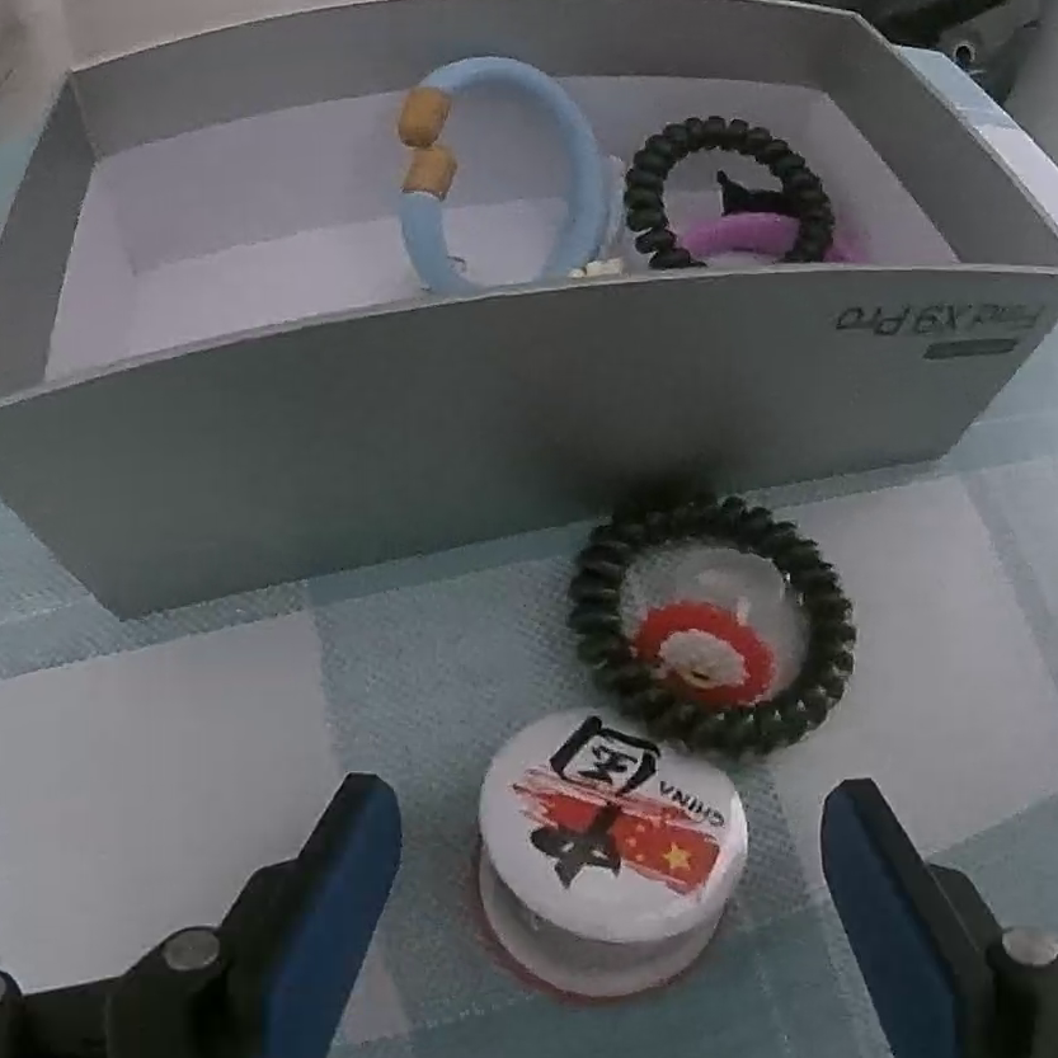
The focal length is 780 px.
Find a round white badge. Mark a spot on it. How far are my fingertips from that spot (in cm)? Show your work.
Where the fingertips would meet: pixel (605, 804), depth ~ 13.1 cm
Round white badge: pixel (610, 837), depth ~ 11.2 cm
Forward = object depth - fingertip depth = 11.2 - 13.1 = -1.9 cm
Right of the fingertips ~ 0.1 cm
Down from the fingertips ~ 0.0 cm
Straight-line distance = sqrt(forward**2 + right**2 + down**2) = sqrt((-1.9)**2 + 0.1**2 + 0.0**2) = 1.9 cm
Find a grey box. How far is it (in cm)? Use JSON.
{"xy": [215, 385], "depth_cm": 8.3}
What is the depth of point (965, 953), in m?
0.072
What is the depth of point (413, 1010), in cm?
10.8
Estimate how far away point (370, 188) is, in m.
0.159
